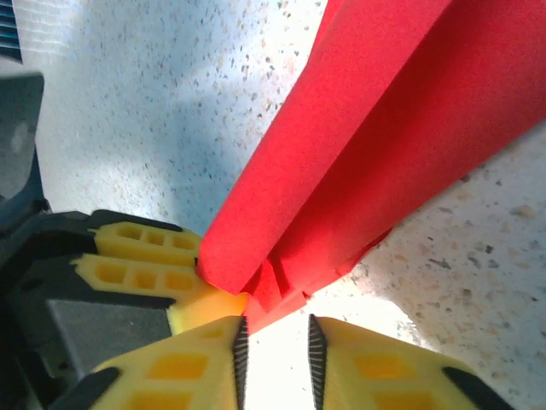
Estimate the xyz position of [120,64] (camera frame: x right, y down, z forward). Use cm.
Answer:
(-11.0, -10.3, 23.6)

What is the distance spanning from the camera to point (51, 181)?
53.9 centimetres

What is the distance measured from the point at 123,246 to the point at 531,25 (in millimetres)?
136

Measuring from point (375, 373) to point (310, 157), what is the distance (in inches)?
1.91

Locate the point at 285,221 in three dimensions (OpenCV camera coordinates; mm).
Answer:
(3, 3, 85)

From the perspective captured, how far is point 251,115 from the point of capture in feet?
0.445

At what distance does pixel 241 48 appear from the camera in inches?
5.27

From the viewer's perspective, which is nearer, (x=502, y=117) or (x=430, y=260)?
(x=502, y=117)

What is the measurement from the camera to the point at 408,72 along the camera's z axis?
2.84 inches

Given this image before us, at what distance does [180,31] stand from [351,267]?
0.144 meters

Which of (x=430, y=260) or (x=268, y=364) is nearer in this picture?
(x=430, y=260)

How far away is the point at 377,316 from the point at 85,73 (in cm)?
32.9

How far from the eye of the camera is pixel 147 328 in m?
0.107

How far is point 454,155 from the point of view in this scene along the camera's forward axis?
0.245 ft

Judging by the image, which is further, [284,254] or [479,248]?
[284,254]

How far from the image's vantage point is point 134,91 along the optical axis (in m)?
0.225

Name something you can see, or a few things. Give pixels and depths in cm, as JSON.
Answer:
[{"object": "paper plane", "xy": [358, 145], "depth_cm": 8.4}]

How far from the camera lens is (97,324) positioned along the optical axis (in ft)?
0.338
